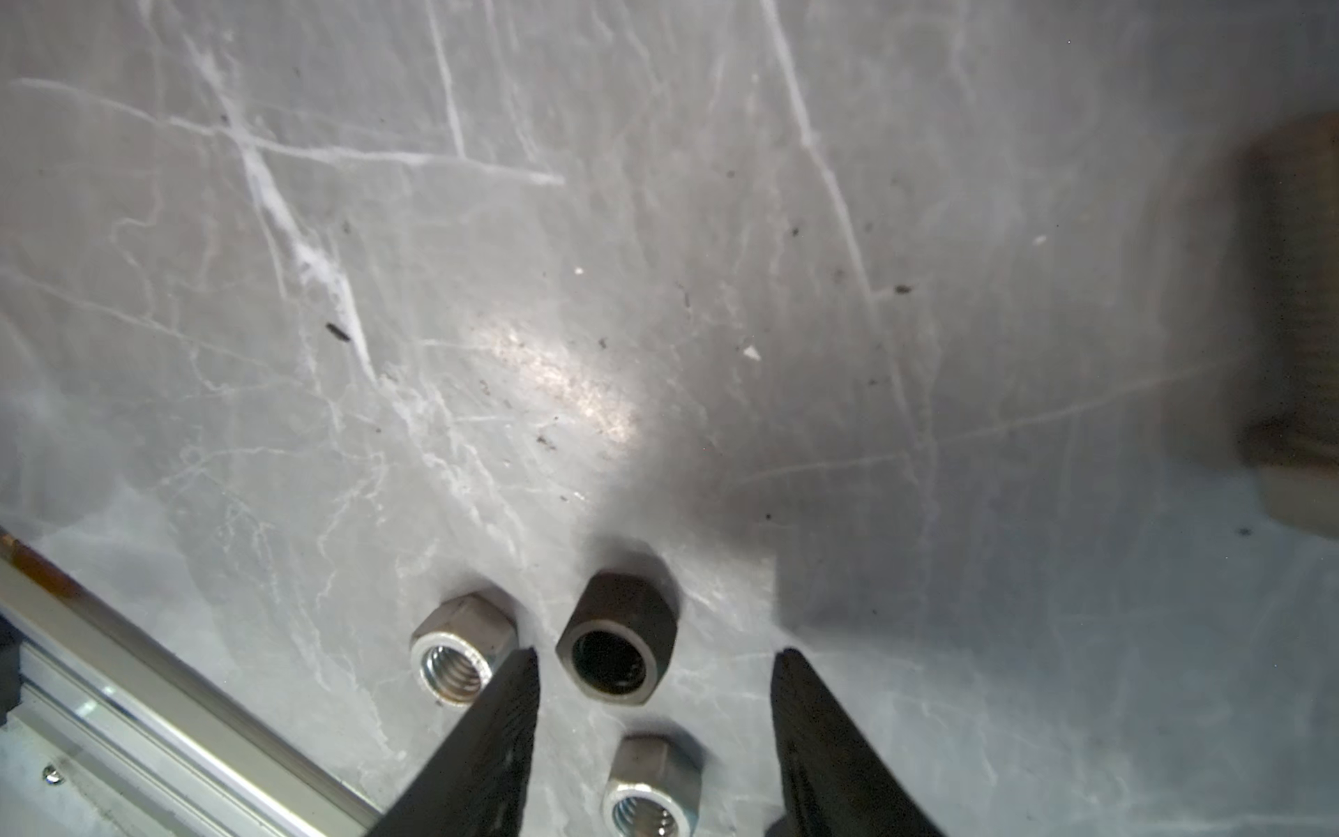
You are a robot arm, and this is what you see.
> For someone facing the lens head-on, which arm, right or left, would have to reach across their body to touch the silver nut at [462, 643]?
left
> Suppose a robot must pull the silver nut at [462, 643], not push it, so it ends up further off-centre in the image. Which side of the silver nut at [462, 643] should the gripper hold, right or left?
left
